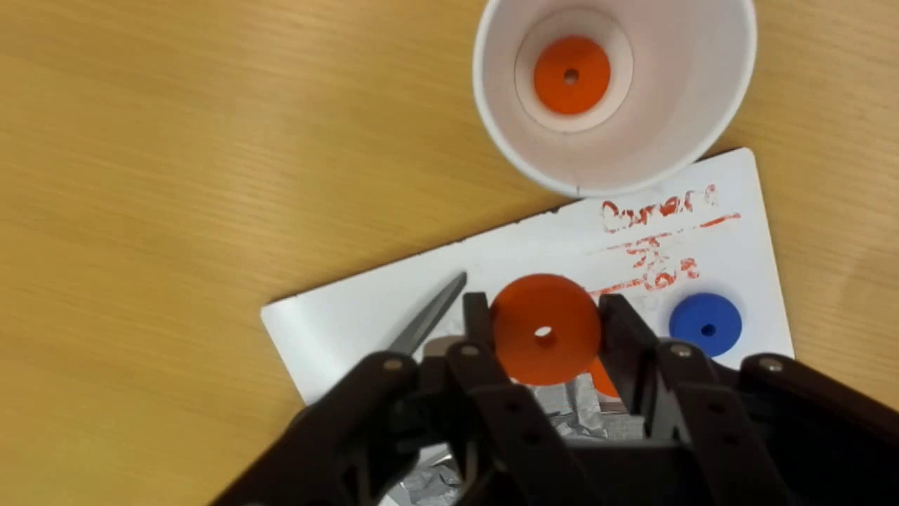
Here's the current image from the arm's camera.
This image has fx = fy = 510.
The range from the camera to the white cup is 9 inches.
